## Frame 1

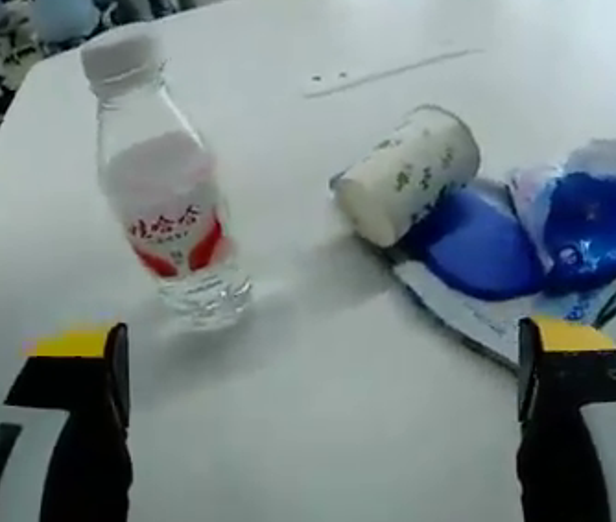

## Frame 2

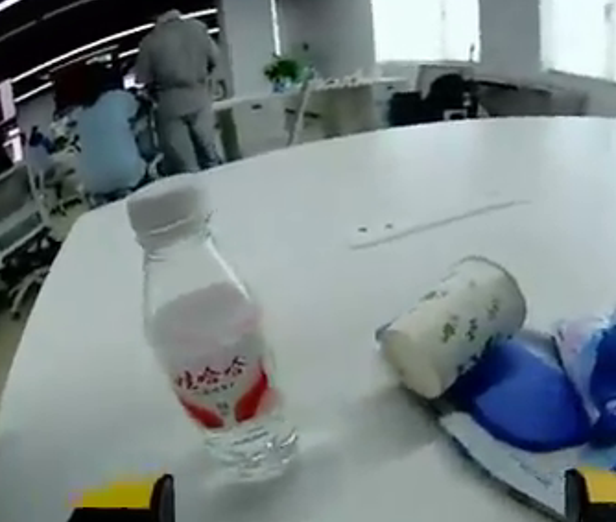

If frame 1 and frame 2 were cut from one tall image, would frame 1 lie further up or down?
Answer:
Down
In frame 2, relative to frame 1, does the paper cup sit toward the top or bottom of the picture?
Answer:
Bottom
